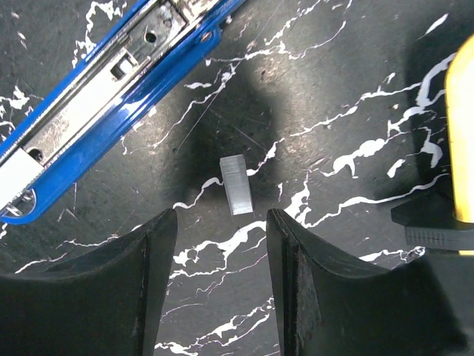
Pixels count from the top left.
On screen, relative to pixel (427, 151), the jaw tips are lower.
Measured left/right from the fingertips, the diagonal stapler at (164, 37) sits 18 mm left.
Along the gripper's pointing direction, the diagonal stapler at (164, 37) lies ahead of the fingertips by 26 mm.
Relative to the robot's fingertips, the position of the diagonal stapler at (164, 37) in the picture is higher.
